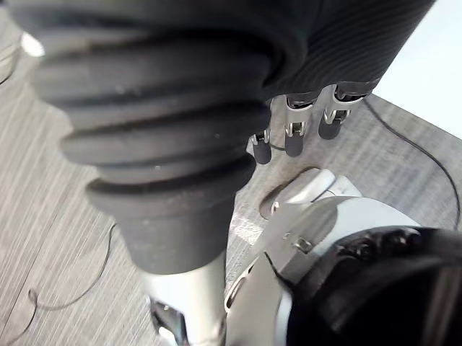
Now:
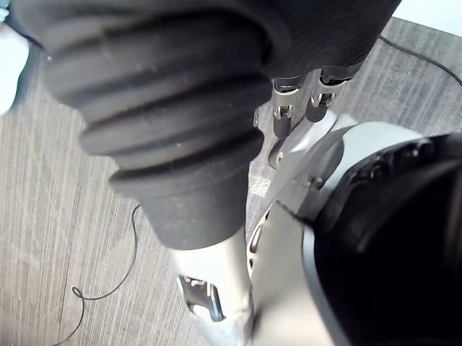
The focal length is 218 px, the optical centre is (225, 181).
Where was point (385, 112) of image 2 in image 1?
[374, 187]
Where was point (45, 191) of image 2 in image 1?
[34, 183]
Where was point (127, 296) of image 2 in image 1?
[82, 313]
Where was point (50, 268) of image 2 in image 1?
[13, 262]
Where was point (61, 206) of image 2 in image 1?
[45, 202]
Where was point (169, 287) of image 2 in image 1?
[127, 314]
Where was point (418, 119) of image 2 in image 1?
[403, 200]
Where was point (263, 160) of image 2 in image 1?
[252, 203]
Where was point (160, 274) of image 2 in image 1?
[123, 296]
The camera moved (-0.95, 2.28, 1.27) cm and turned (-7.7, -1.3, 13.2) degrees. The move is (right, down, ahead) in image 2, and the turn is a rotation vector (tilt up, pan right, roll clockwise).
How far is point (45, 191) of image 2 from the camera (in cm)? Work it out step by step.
In image 1: (34, 183)
Lens distortion: small
With the camera's turn undone = (34, 183) rotated by (7.7, 1.3, -13.2) degrees = (46, 196)
Disparity in y = 196 - 191 = 5 px, too small to triangulate
Estimated depth ~ 79.8 cm
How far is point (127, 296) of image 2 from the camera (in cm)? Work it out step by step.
In image 1: (82, 313)
Lens distortion: small
With the camera's turn undone = (82, 313) rotated by (7.7, 1.3, -13.2) degrees = (127, 300)
Disparity in y = 300 - 296 = 4 px, too small to triangulate
Estimated depth ~ 81.7 cm
